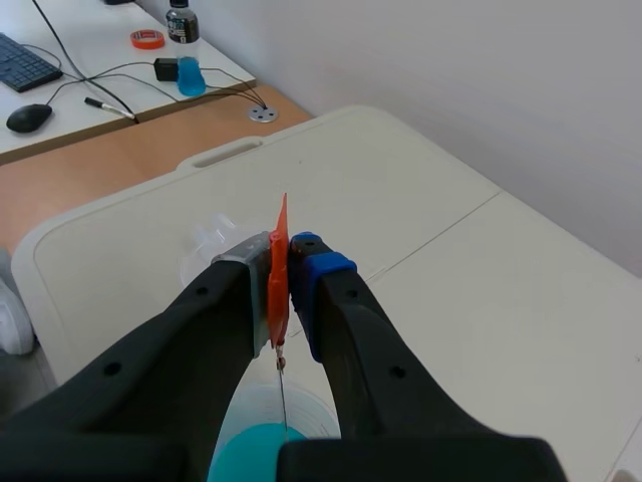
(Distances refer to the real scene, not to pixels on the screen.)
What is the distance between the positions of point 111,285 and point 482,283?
1.280ft

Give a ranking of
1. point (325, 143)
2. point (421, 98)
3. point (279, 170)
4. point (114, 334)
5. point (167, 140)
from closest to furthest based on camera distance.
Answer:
point (114, 334), point (279, 170), point (325, 143), point (421, 98), point (167, 140)

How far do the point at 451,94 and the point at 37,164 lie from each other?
0.822 m

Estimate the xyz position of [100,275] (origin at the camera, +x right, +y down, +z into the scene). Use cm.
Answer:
(-22.7, 3.7, 39.1)

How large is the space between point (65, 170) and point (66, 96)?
0.267 m

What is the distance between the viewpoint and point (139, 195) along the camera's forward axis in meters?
0.463

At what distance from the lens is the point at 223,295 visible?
0.089m

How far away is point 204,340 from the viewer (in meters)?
0.082

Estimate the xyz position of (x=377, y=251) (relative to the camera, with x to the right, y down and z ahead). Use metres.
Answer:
(0.059, 0.015, 0.454)

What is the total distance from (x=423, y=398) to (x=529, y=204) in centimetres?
69.2

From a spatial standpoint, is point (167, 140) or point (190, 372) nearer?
point (190, 372)

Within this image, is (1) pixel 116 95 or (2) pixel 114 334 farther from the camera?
(1) pixel 116 95

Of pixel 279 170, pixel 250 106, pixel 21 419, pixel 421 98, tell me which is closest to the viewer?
pixel 21 419

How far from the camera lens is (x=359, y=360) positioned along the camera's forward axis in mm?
69

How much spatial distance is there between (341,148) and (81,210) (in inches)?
13.46

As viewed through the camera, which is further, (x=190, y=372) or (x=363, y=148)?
(x=363, y=148)

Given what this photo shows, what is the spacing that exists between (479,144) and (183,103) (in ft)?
2.347

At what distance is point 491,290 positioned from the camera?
433 millimetres

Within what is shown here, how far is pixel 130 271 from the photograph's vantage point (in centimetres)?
39.9

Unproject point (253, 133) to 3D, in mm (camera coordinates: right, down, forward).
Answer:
(-176, -253, 940)

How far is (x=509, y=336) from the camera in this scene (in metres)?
0.398

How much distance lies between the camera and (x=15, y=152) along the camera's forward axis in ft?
2.619

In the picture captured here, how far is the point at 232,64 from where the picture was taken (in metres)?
1.121
